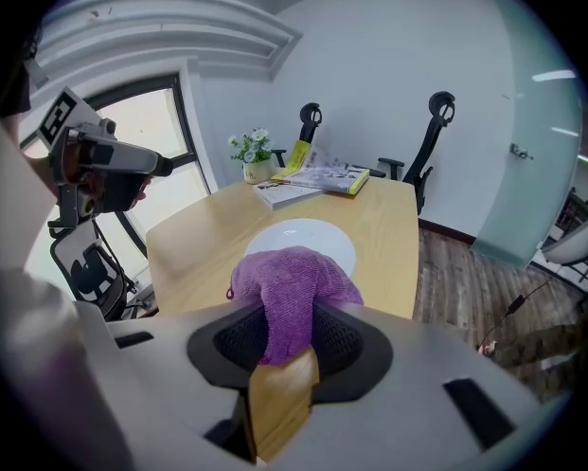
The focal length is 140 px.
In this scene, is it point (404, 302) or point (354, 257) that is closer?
point (404, 302)

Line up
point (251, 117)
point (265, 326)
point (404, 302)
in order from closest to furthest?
point (265, 326) → point (404, 302) → point (251, 117)

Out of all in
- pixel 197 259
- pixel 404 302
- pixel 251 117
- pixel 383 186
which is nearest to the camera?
pixel 404 302

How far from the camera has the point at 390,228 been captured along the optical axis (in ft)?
0.734

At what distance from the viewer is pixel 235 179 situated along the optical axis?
1426mm

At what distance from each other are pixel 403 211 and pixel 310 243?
0.722 ft

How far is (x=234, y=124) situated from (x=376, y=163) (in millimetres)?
1476

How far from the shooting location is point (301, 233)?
0.238 m

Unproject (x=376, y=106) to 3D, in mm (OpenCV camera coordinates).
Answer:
(713, -1099, 864)

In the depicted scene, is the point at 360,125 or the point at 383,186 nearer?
the point at 383,186

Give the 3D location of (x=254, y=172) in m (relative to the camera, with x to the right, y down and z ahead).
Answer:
(-0.139, -0.221, 0.462)

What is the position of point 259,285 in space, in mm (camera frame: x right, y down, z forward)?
(-25, 37, 101)

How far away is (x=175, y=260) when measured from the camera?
0.230 metres

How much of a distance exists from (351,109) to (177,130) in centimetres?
170.8

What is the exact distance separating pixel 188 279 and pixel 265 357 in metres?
0.175

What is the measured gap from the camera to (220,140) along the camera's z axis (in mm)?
1134

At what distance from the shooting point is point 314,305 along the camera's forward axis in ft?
0.313

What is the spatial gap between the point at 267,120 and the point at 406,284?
1961mm

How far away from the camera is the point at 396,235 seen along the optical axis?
0.685 feet

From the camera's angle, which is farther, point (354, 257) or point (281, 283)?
point (354, 257)

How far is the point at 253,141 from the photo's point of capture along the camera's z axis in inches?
15.59

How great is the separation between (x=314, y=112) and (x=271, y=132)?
0.927 m

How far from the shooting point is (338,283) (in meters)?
0.112
